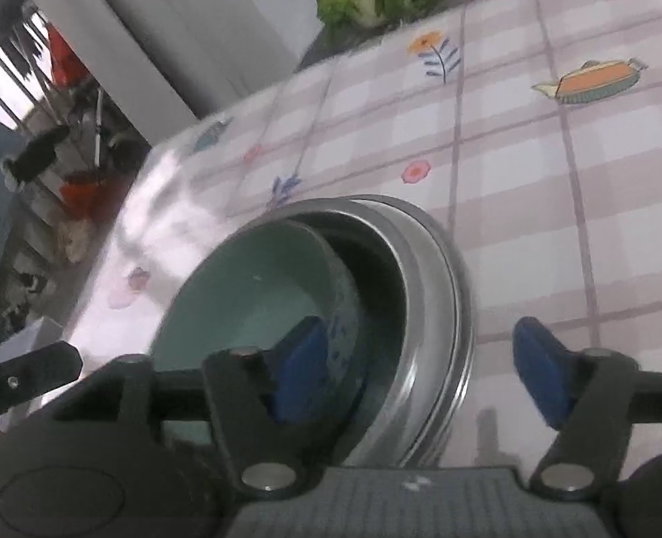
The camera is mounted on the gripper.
Measured from the camera, the spot at pixel [253, 282] is 265 mm away.
Going straight from the spot at pixel [253, 282] to the spot at pixel [533, 283] covers 141 mm.
The spot at pixel [541, 7] is at a depth of 364 mm.
In the real scene, the spot at pixel [542, 69] and the spot at pixel [68, 84] are separated by 2246 mm, point to point.
In this image, the depth of the spot at pixel [150, 321] is roughly 418 mm.
Relative to the camera, the spot at pixel [542, 69] sits at a depth of 317 mm.
